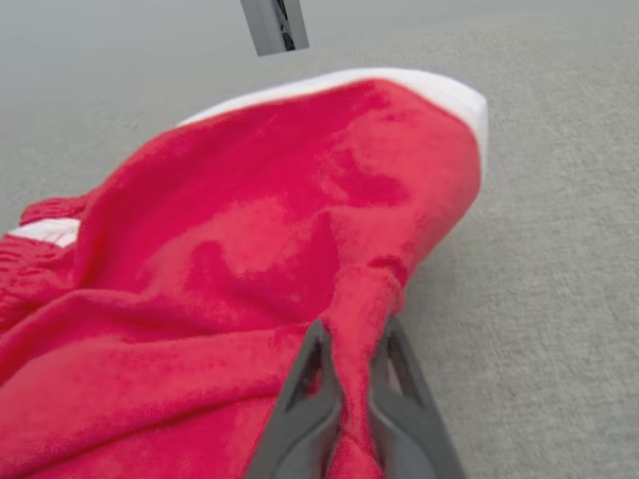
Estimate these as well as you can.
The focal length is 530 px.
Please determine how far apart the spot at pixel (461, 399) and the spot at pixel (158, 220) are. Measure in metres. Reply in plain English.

They're about 0.099 meters apart.

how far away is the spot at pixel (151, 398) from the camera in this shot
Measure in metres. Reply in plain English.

It's about 0.102 meters away.

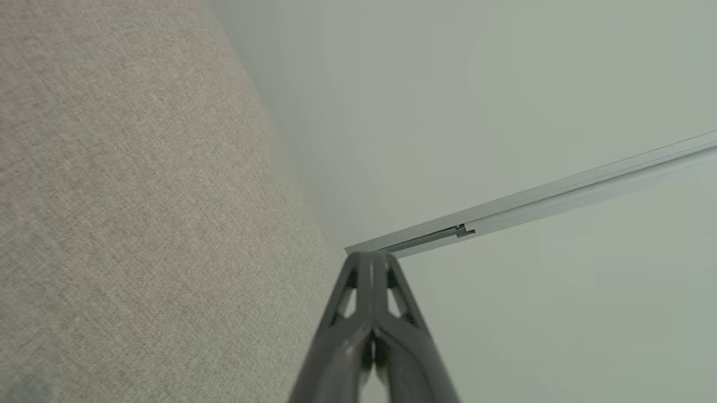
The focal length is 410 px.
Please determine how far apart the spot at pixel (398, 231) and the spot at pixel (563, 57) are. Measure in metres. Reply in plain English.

They're about 0.396 meters apart.

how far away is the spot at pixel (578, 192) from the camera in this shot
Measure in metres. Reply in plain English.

It's about 0.710 meters away.

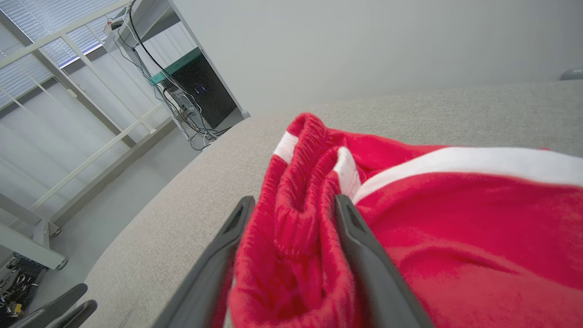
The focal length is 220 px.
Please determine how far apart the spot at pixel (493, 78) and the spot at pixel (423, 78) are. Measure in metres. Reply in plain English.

They're about 0.129 meters apart.

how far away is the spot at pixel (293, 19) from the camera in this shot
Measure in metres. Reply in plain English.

It's about 0.576 meters away.

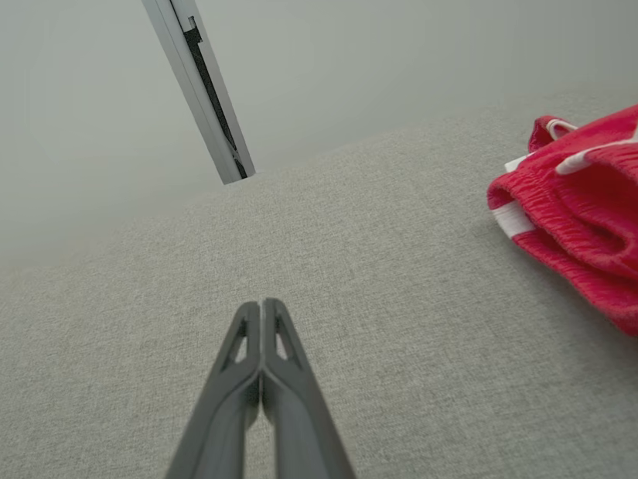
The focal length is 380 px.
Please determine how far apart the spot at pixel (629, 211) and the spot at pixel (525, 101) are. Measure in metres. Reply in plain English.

They're about 0.250 meters apart.

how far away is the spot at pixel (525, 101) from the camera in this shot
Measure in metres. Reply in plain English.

It's about 0.389 meters away.

